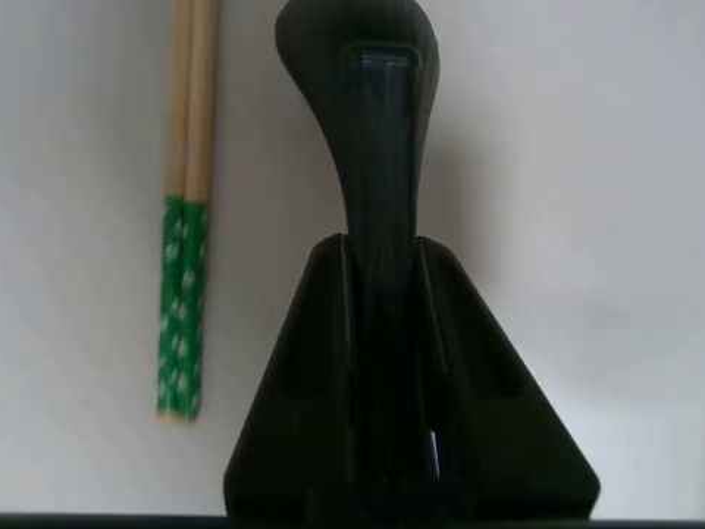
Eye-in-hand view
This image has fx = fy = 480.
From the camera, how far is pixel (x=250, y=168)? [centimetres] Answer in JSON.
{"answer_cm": 15}
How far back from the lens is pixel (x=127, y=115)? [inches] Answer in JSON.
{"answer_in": 6}
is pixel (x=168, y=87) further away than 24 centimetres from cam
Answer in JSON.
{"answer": false}
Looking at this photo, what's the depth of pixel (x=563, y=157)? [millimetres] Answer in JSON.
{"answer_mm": 160}
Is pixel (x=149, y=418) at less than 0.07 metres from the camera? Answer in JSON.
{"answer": false}
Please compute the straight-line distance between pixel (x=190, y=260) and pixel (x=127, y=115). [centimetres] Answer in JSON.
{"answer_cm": 5}
